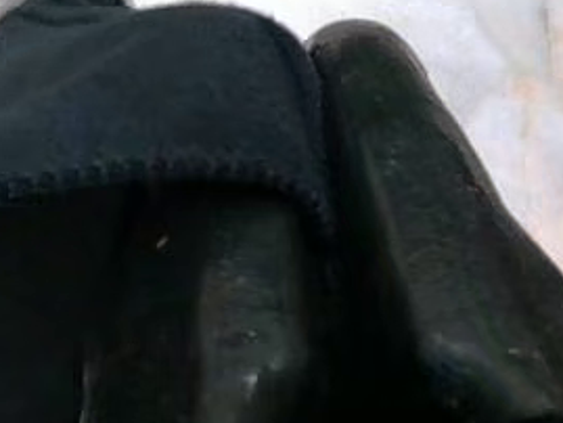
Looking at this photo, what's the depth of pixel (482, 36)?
101.2cm or so.
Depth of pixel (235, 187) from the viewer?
Depth: 6.2cm.
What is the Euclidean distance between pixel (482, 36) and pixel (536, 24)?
My estimate is 7.1cm.
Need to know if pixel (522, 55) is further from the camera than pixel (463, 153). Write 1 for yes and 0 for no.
1
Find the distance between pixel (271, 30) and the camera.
7.7cm.
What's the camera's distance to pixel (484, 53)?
Somewhere near 100.5cm.
